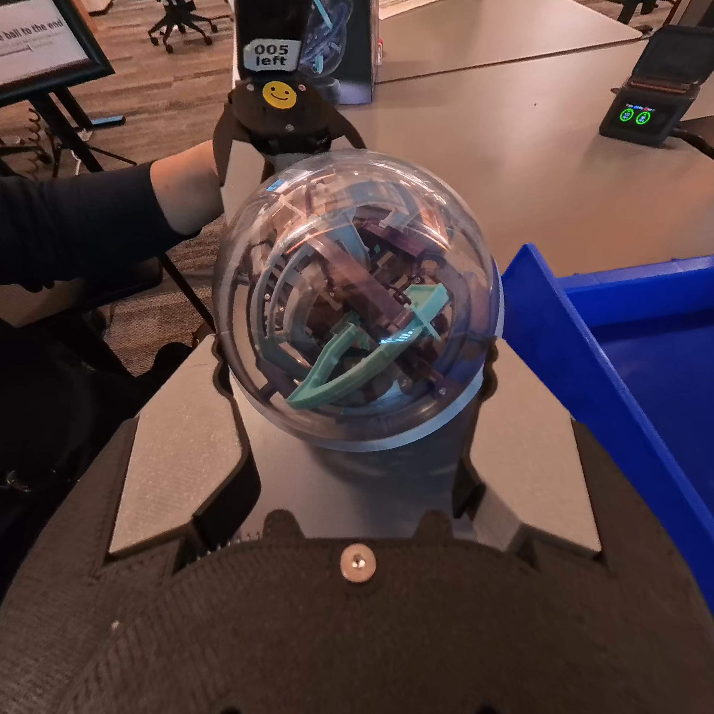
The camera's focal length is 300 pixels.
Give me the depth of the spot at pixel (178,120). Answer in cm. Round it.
Approximately 223cm.
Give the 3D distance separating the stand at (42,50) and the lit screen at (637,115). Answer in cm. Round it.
Just about 85cm.
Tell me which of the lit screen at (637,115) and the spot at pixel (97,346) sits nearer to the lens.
The closer one is the lit screen at (637,115).
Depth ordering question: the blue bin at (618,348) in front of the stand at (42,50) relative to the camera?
yep
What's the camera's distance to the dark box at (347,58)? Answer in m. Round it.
Estimated at 0.44m.
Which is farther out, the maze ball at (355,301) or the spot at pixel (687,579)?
The maze ball at (355,301).
